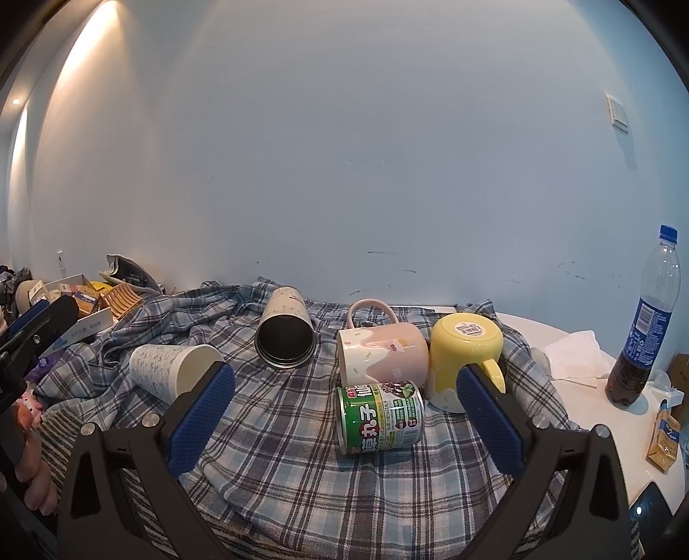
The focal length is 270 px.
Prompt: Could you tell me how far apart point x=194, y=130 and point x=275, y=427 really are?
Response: The straight-line distance between point x=194, y=130 and point x=275, y=427 is 638mm.

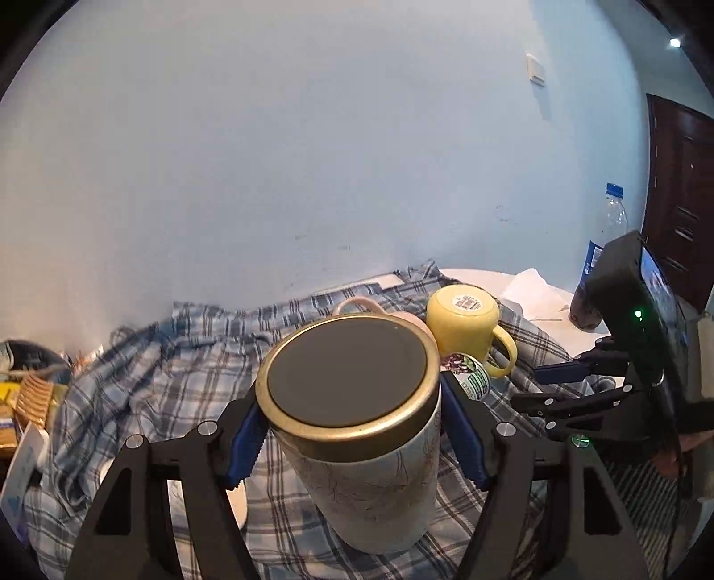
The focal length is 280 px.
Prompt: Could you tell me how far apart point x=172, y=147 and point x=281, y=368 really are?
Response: The straight-line distance between point x=172, y=147 and point x=281, y=368 is 410mm.

